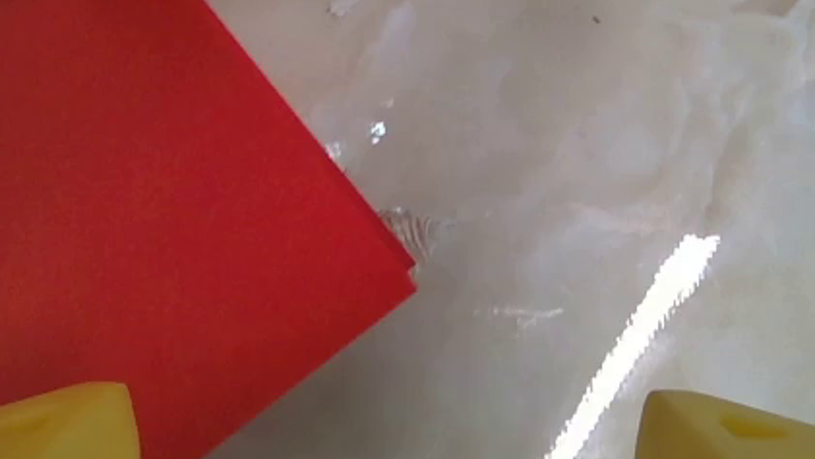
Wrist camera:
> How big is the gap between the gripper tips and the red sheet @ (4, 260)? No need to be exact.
around 66 millimeters
